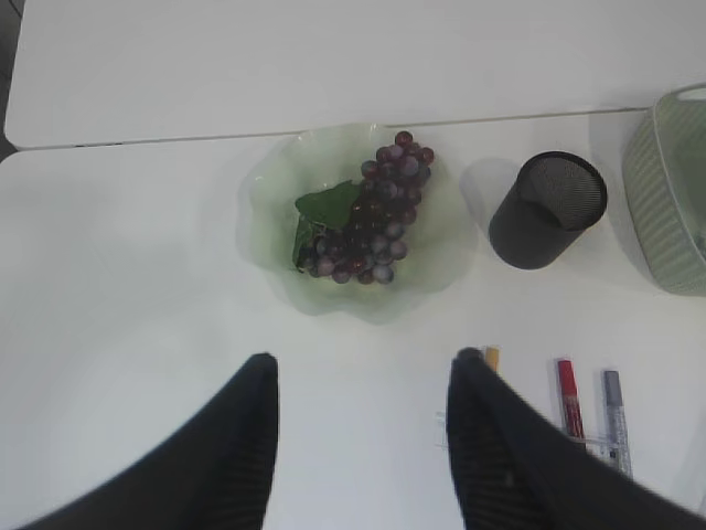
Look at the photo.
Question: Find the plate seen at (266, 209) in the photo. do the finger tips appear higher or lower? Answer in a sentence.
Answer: In the photo, the finger tips appear lower than the plate seen at (266, 209).

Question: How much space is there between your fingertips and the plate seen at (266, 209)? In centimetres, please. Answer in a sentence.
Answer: The straight-line distance between the gripper tips and the plate seen at (266, 209) is 44.0 cm.

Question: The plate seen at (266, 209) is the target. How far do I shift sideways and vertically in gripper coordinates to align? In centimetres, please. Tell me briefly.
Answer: Move 9.3 cm to the left and 8.8 cm down.

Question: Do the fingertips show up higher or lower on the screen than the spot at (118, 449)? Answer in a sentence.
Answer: The fingertips are higher in the photo.

